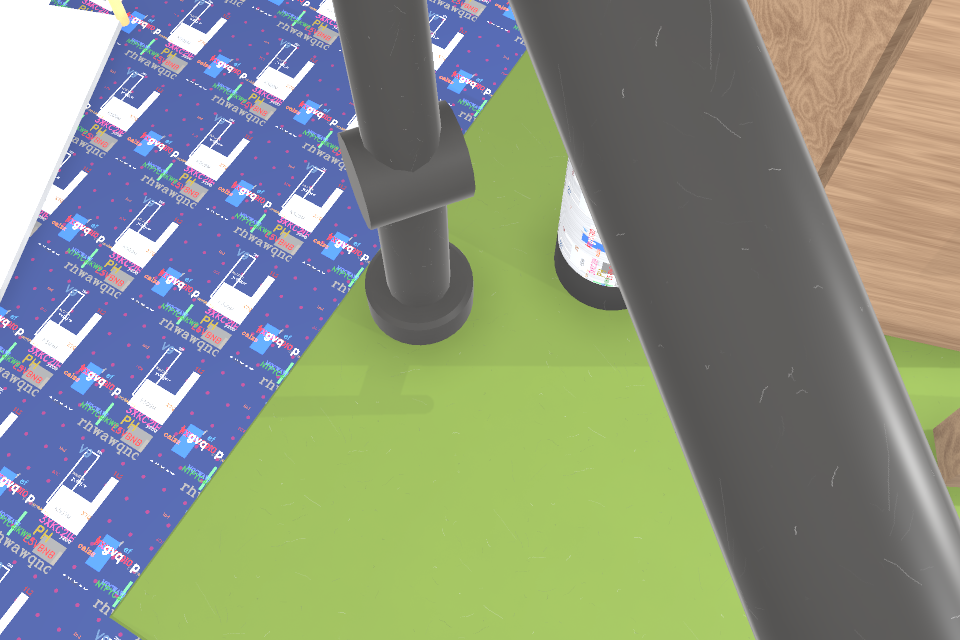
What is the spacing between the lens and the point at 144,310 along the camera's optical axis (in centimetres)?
146.9

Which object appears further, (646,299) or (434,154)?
(434,154)

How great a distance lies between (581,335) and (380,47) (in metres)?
0.33

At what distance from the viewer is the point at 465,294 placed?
2.485 feet

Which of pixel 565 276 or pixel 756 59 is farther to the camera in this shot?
pixel 565 276

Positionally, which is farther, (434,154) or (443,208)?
(443,208)

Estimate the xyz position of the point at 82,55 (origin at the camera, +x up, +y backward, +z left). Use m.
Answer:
(0.430, -1.649, 0.646)

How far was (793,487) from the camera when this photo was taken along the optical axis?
19.6 centimetres

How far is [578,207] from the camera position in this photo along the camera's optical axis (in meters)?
0.69

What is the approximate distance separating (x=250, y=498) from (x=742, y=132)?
591 millimetres

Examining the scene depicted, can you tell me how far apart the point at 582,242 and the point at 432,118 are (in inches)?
7.25

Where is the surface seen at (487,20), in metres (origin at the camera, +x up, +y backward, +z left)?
(0.502, -1.701, -0.013)

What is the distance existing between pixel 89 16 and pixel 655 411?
1.34m

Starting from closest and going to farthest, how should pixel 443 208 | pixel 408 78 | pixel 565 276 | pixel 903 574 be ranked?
pixel 903 574 → pixel 408 78 → pixel 443 208 → pixel 565 276

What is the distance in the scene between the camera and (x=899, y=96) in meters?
0.55

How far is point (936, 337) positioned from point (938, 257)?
11.4cm

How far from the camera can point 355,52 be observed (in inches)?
20.56

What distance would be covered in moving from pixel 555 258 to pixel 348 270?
74.6cm

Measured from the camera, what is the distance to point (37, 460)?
54.03 inches

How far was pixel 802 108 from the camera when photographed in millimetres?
633

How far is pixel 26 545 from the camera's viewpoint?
1323 millimetres

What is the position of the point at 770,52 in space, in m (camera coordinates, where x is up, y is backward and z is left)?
(0.171, -0.647, -0.185)

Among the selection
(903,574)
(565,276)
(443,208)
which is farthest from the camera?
(565,276)
